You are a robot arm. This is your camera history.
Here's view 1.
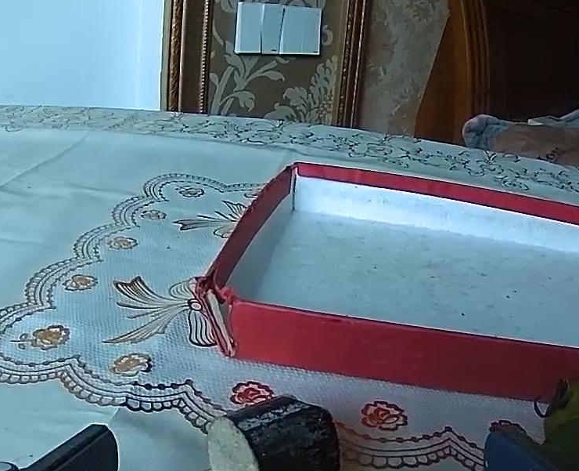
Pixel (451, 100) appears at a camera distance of 125 cm.
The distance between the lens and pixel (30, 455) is 18 cm.
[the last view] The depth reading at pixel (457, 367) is 22 cm.
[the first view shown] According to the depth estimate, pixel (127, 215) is 38 cm from the camera.
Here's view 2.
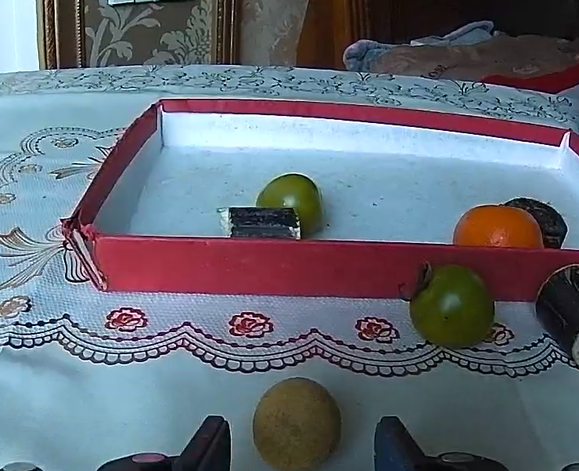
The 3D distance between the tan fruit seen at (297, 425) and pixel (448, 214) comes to 21 cm.
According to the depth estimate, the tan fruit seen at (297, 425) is 17 cm from the camera.
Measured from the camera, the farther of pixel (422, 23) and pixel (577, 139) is pixel (422, 23).
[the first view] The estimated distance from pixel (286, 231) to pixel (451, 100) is 99 cm.
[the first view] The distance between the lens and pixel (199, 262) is 33 cm.
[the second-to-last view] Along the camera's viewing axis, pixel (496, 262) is 36 cm out.
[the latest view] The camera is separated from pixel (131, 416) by 19 cm.
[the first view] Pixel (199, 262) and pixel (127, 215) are 8 cm apart.
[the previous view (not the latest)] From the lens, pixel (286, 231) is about 37 cm away.
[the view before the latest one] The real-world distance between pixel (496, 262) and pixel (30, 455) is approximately 29 cm.
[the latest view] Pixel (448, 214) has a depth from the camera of 34 cm.
